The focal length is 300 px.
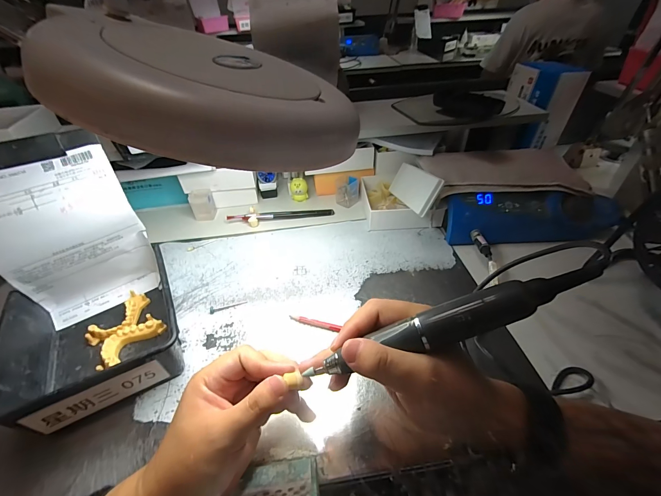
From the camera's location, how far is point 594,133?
59.7 centimetres

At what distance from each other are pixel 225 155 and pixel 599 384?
0.417 m

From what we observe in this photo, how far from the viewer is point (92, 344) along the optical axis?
366mm

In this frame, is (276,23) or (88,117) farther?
(276,23)

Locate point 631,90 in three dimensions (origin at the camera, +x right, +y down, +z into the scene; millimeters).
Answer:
(545, -284, 550)

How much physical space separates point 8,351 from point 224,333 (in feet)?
0.675

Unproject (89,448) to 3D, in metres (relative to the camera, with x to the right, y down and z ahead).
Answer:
(-0.230, 0.191, 0.289)

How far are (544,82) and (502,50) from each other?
1055mm

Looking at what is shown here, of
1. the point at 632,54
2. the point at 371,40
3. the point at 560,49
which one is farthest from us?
the point at 371,40

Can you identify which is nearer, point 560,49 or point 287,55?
point 287,55

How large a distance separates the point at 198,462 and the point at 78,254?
0.308 metres

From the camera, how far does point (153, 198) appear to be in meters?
0.594

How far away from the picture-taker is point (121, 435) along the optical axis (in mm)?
296

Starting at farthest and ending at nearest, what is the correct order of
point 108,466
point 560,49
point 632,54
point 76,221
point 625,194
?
point 560,49 → point 632,54 → point 625,194 → point 76,221 → point 108,466

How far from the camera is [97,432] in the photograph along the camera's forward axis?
0.982ft

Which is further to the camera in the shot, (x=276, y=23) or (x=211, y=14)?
(x=211, y=14)

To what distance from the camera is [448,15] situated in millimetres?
1792

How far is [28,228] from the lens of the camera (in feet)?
1.096

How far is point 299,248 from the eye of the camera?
49.3cm

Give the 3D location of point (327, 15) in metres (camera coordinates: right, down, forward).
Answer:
(-0.005, -0.385, 0.502)

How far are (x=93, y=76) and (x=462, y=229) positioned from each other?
1.501 ft

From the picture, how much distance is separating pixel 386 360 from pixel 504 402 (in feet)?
0.332

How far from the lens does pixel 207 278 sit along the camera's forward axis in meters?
0.453
